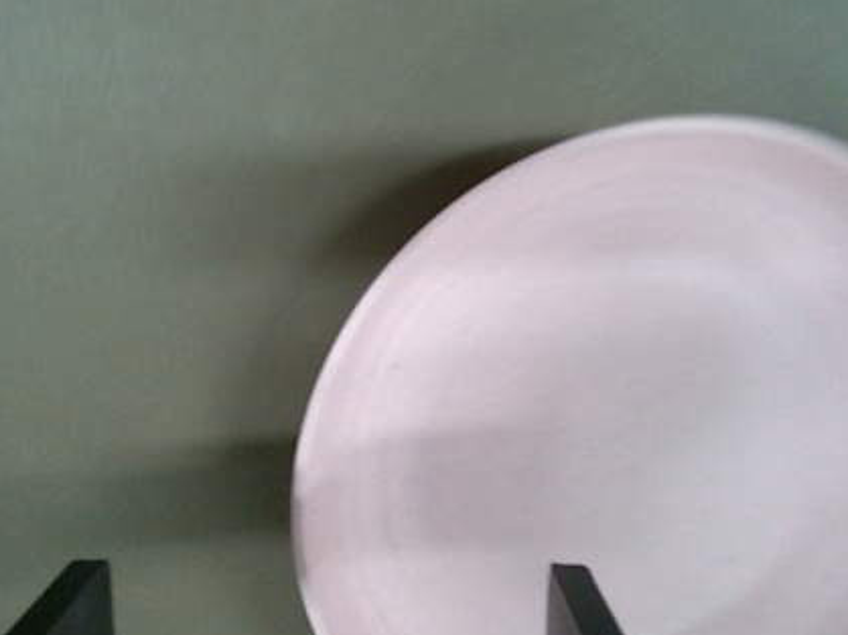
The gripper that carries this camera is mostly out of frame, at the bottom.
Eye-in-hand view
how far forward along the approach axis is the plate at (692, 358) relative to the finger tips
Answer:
In the pointing direction, the distance still to close between the jaws and the plate at (692, 358) is 7.1 centimeters.
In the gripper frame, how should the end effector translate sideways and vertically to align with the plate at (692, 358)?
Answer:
To center the plate at (692, 358) on the tool axis, the gripper moves 10.3 centimeters to the right and 4.4 centimeters up.
